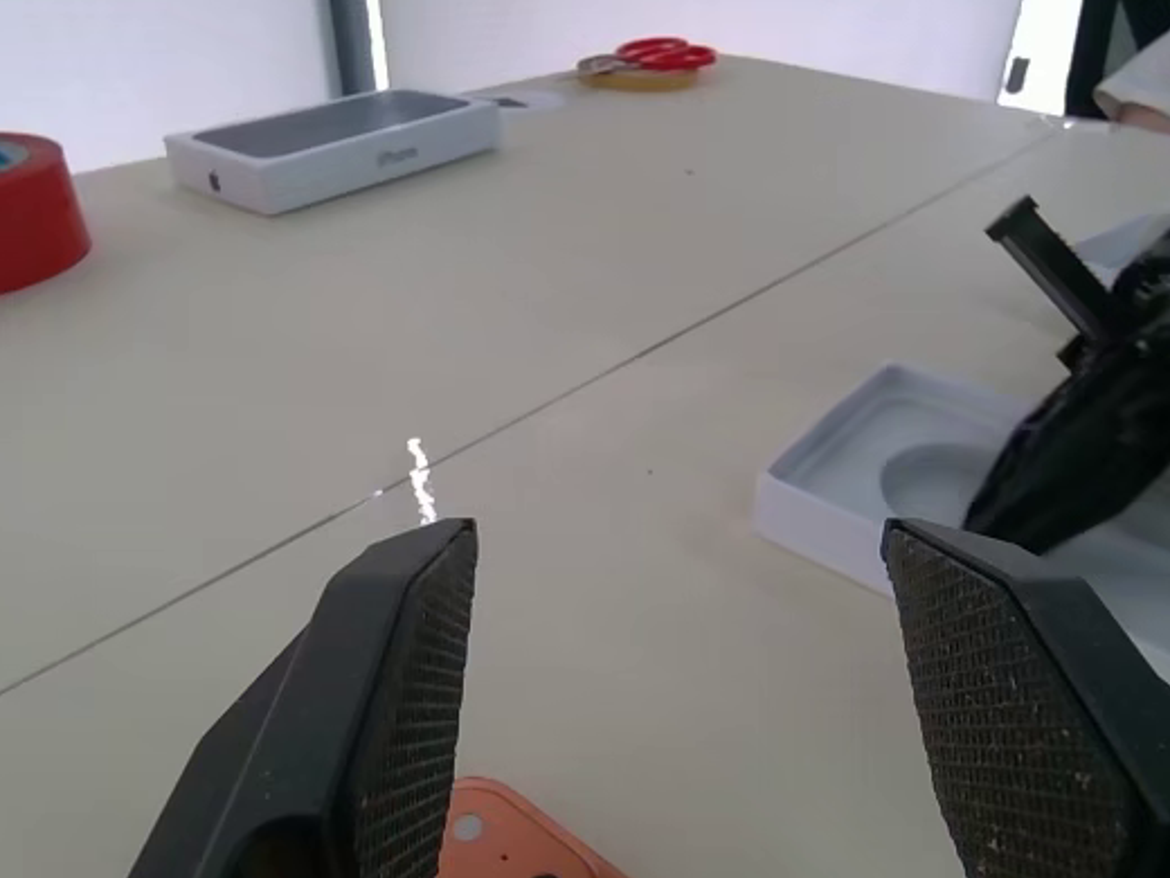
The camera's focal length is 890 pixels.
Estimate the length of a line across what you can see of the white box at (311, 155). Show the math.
Physical size ~ 20.3 cm
Opposite edges: (180, 184), (499, 114)
Size in pixels = sqrt((499 - 180)**2 + (184 - 114)**2) = 327 px
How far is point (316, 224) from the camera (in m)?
0.479
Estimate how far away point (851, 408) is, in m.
0.293
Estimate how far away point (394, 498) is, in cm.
27.3
